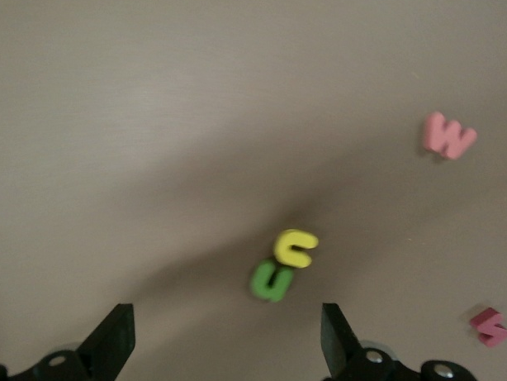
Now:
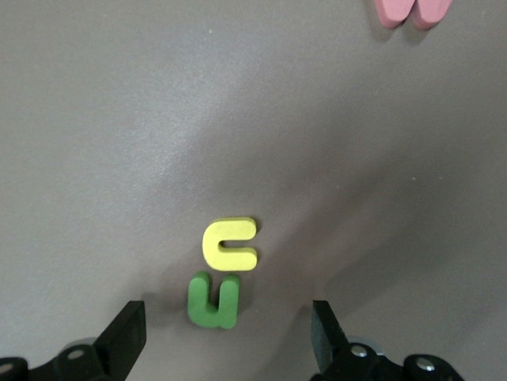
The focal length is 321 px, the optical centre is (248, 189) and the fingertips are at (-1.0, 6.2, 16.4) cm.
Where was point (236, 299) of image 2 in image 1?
[289, 284]
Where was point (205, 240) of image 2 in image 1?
[280, 241]
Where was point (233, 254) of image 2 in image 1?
[295, 255]
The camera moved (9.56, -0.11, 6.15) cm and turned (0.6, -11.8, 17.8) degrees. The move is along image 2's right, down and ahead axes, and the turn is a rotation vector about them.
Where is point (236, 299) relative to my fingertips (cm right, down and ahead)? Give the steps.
In image 1: (289, 284)
Lens distortion: small
Without the rotation = (289, 284) rotated by (-0.6, 11.8, -17.8) degrees = (388, 265)
Disparity in x = 388 - 236 = 152 px
Pixels from centre = 388 - 248 = 140 px
Depth = (focal length * move right - pixels from centre * move ahead) / disparity = (321 * 9.56 - 140 * 6.15) / 152 = (3068.76 - 861) / 152 = 2207.76 / 152 = 14.5 cm
Right of the camera = (x - centre x) * depth / focal length = (236 - 248) * 14.5 / 321 = -0.5 cm
Down from the camera = (y - centre y) * depth / focal length = (299 - 189) * 14.5 / 321 = 5.0 cm
From the fingertips = (right, down, depth) - fingertips = (-0.5, 5.0, 14.5) - (-1.0, 6.2, 16.4) = (0.5, -1.2, -1.9) cm
Is that point where the fingertips would close? maybe
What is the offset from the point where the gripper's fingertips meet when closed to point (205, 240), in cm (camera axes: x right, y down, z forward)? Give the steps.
In image 1: (280, 241)
Lens distortion: small
Without the rotation = (280, 241) rotated by (-0.6, 11.8, -17.8) degrees = (364, 224)
Disparity in x = 364 - 205 = 159 px
Pixels from centre = 364 - 248 = 116 px
Depth = (focal length * move right - pixels from centre * move ahead) / disparity = (321 * 9.56 - 116 * 6.15) / 159 = (3068.76 - 713.4) / 159 = 2355.36 / 159 = 14.8 cm
Right of the camera = (x - centre x) * depth / focal length = (205 - 248) * 14.8 / 321 = -2.0 cm
Down from the camera = (y - centre y) * depth / focal length = (240 - 189) * 14.8 / 321 = 2.4 cm
From the fingertips = (right, down, depth) - fingertips = (-2.0, 2.4, 14.8) - (-1.0, 6.2, 16.4) = (-1.0, -3.8, -1.6) cm
Is that point where the fingertips would close? no
